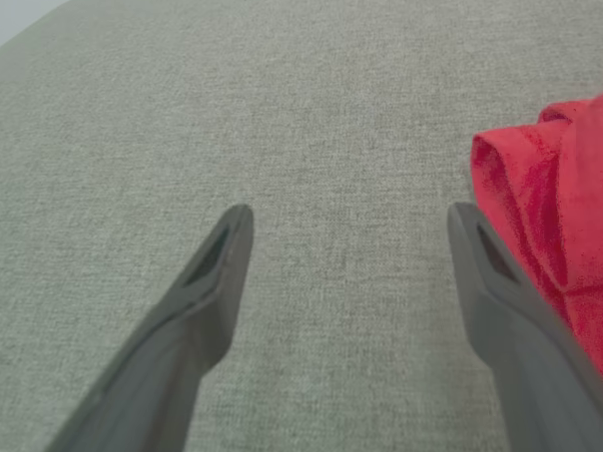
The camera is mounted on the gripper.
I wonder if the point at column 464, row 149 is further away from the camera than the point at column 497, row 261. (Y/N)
Y.
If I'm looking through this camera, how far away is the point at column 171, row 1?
Approx. 36.4 centimeters.
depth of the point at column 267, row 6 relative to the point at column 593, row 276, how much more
Approx. 18.6 centimeters.
